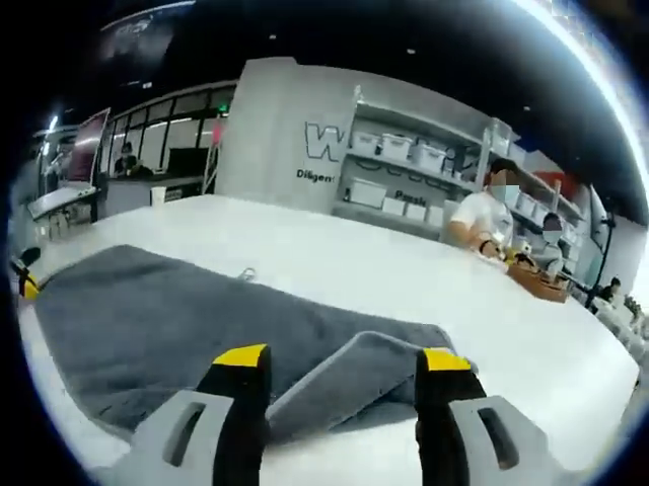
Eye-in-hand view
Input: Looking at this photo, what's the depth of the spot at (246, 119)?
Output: Somewhere near 2.25 m.
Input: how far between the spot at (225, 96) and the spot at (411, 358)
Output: Approximately 4.17 m.
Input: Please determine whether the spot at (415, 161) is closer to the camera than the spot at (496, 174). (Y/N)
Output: N
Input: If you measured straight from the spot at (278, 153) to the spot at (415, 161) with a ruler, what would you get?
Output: My estimate is 1.71 m.
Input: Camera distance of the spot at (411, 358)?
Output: The camera is 0.24 m from the spot at (411, 358).
